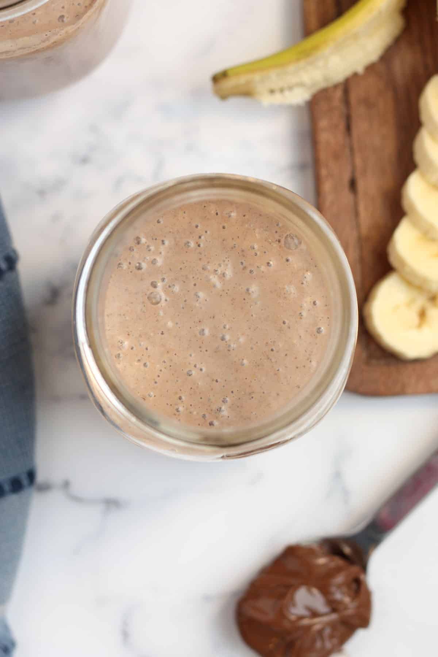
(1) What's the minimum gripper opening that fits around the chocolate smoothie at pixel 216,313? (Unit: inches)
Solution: 2.8 inches
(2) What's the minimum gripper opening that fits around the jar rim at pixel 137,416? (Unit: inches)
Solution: 3.4 inches
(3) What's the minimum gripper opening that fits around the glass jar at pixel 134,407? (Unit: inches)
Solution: 3.3 inches
